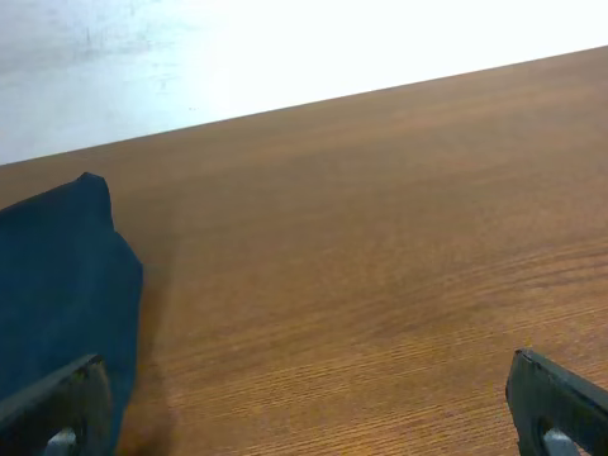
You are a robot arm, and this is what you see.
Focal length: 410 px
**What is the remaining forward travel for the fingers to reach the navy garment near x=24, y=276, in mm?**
About 176 millimetres along the axis.

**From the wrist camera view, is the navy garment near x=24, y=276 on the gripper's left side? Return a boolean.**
True

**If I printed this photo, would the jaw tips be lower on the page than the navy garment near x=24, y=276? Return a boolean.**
True.

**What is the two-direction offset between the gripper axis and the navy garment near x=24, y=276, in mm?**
It's 206 millimetres left and 88 millimetres down.

